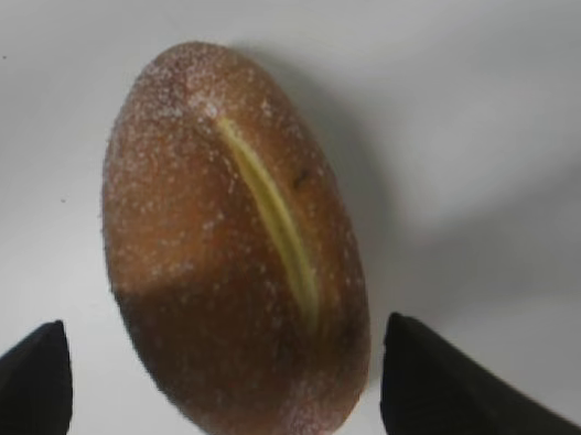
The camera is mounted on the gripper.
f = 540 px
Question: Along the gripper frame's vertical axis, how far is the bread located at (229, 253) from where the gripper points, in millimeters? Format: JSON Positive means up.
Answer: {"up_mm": 26}

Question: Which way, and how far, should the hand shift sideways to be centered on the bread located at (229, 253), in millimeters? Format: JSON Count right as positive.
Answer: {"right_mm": 1}

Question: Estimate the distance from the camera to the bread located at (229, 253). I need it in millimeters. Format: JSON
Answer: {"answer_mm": 109}

